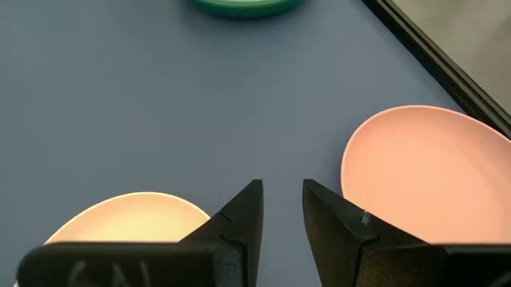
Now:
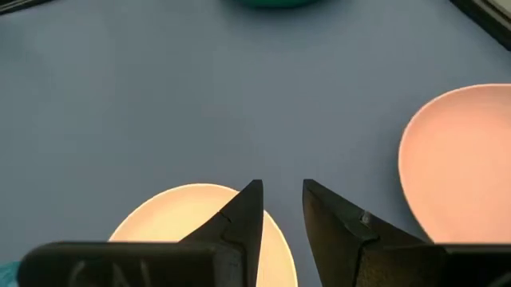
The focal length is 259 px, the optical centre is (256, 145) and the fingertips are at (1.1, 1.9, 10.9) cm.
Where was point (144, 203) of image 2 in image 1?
[87, 209]
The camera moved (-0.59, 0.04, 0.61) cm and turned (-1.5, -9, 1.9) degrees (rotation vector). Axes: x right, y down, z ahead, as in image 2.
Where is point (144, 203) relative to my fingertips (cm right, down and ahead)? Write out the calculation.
In image 1: (87, 209)
Lens distortion: small
Corrected for the turn = (87, 209) rotated by (1.5, 9, -1.9) degrees = (143, 201)
Parallax in y = 201 − 203 = -2 px, too small to triangulate
Estimated depth ≈ 25.4 cm
Right of the camera = (x − centre x) × depth ÷ focal length = (144 − 256) × 25.4 ÷ 259 = -11.0 cm
Down from the camera = (y − centre y) × depth ÷ focal length = (203 − 145) × 25.4 ÷ 259 = 5.7 cm
From the fingertips = (right, down, depth) − fingertips = (-11.0, 5.7, 25.4) − (1.1, 1.9, 10.9) = (-12.1, 3.8, 14.5) cm
Would the fingertips close on that exact spot? no
